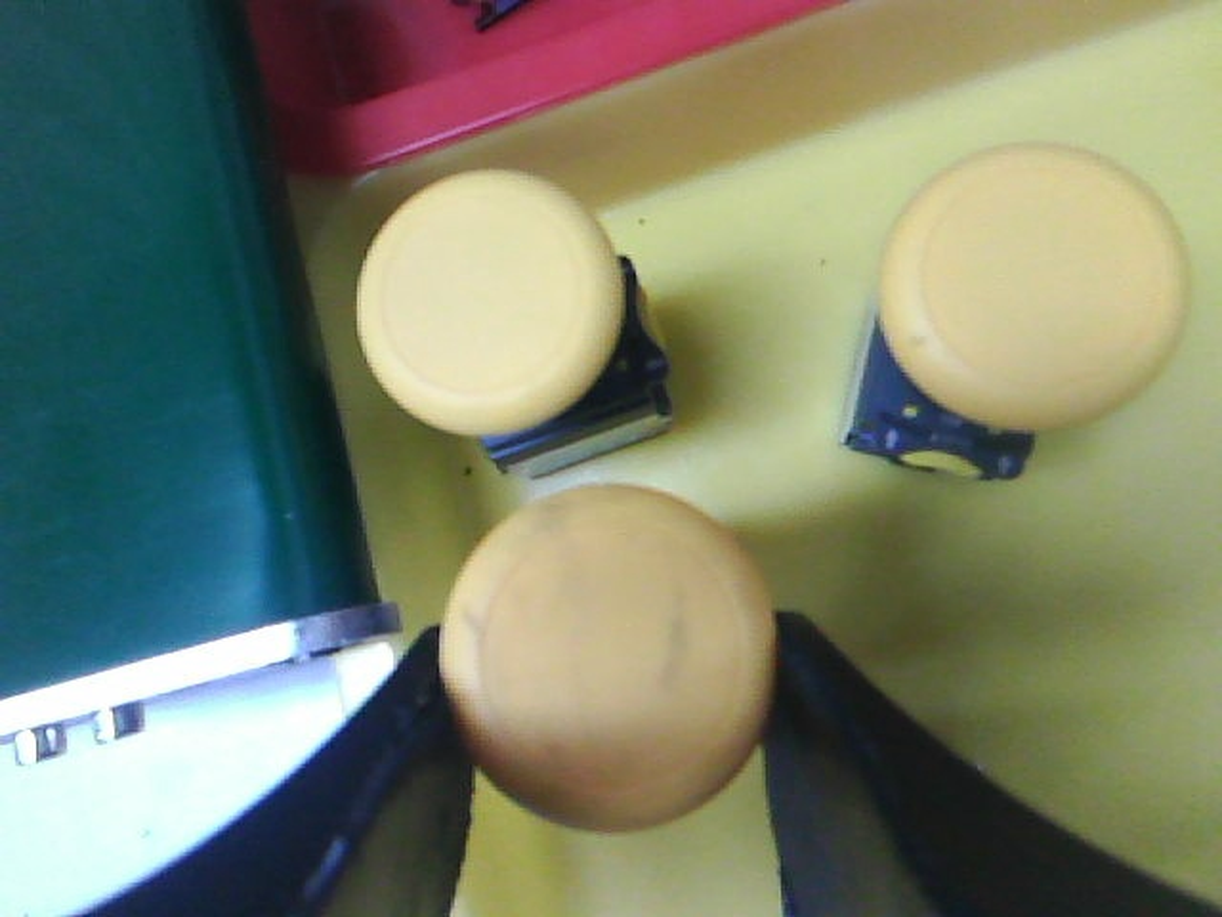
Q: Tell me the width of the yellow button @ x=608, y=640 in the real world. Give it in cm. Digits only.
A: 3.5
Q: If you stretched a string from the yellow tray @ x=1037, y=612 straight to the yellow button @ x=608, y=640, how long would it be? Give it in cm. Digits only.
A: 12.4
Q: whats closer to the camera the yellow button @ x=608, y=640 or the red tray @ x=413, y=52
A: yellow button
